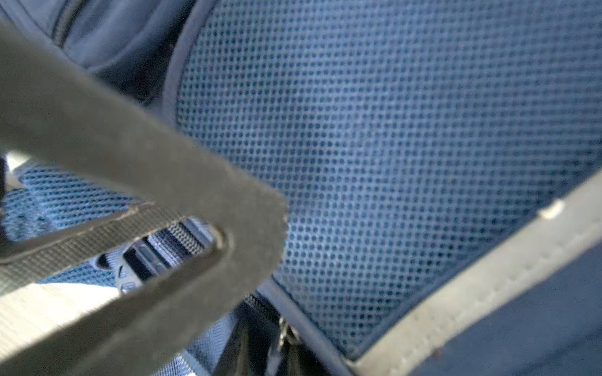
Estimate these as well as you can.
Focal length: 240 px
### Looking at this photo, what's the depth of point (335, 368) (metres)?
~0.070 metres

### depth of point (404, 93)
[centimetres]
~6.8 centimetres

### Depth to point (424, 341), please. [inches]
~2.8 inches

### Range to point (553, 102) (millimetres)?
~64 millimetres

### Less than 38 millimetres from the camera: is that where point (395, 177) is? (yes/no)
no

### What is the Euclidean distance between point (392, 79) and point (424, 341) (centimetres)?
~6.7 centimetres

